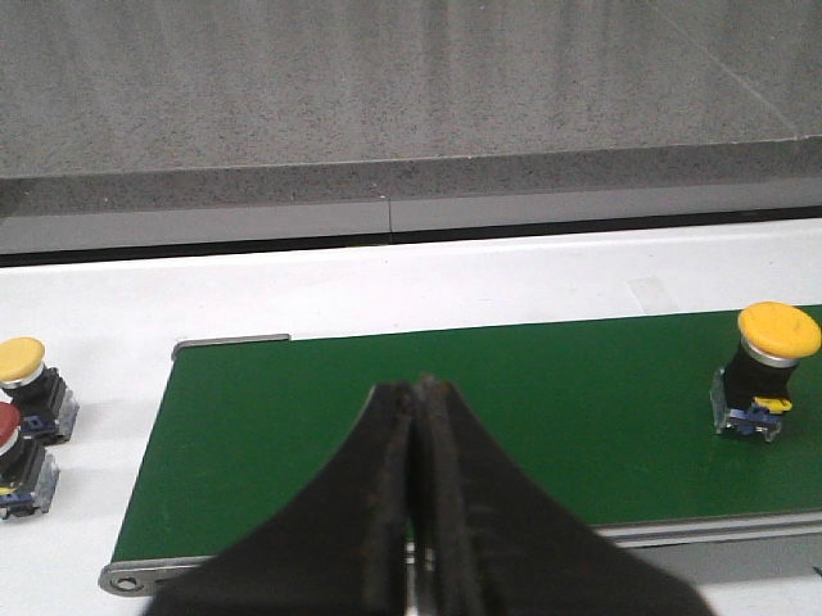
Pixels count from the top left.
Query: For a vector drawn from the red button at (9, 416) to the yellow round-capped button at (780, 330) in image coordinates, does its horizontal component point left or right?
a. right b. left
Result: a.
Query: To shift the view from the yellow round-capped button at (780, 330) toward the red button at (9, 416), should the camera pan right or left?
a. right b. left
Result: b.
